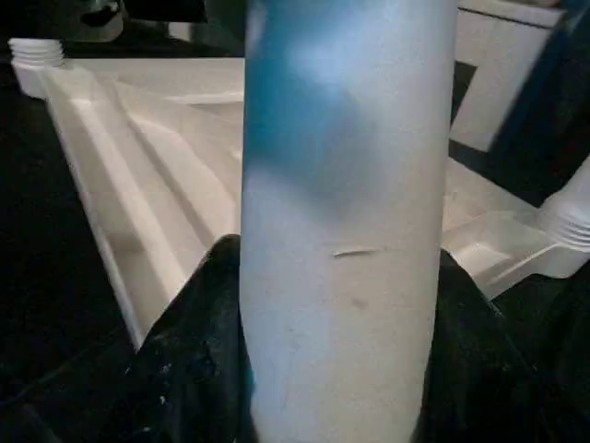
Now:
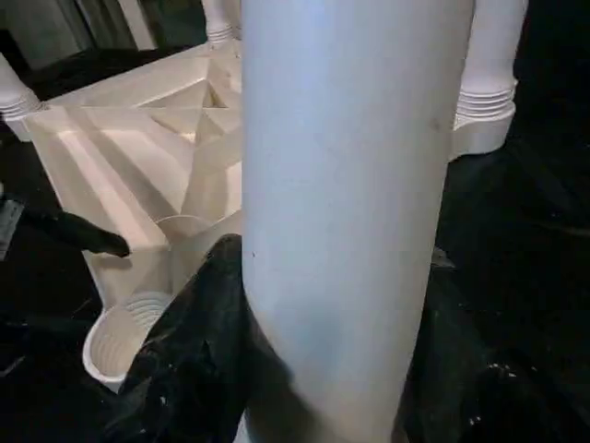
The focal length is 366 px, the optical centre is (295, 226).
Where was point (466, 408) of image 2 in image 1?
on the gripper
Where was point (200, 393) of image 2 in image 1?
on the gripper
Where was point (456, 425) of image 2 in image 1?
on the gripper
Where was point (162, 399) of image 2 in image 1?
on the gripper
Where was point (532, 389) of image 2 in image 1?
on the gripper
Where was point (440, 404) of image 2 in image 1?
on the gripper
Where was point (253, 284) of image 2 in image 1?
moved
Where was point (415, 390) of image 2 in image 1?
on the gripper
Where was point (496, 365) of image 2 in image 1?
on the gripper
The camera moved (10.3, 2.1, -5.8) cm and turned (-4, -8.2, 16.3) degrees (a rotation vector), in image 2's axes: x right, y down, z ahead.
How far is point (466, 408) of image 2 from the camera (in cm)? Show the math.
Match in image 1: it moves with the camera, so can't triangulate
Depth by eye ≈ 6.3 cm
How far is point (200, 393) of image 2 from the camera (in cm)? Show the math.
Match in image 1: it moves with the camera, so can't triangulate
Depth by eye ≈ 6.1 cm
